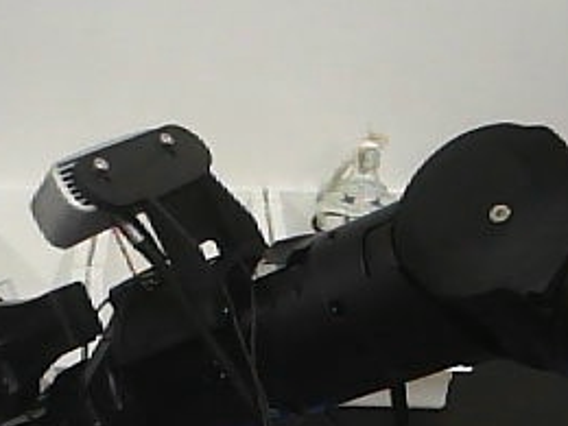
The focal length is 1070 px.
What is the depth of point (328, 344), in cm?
34.2
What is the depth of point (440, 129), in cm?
102.0
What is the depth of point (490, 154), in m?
0.317
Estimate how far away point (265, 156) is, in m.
1.040
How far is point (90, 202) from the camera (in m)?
0.356
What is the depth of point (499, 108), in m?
1.013
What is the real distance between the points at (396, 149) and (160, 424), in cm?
69.5
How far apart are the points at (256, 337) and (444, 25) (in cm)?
70.1
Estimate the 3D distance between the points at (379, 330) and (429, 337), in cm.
1.5
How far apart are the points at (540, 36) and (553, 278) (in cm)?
76.4
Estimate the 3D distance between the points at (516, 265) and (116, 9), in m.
0.739
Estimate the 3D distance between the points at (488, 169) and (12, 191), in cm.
77.7
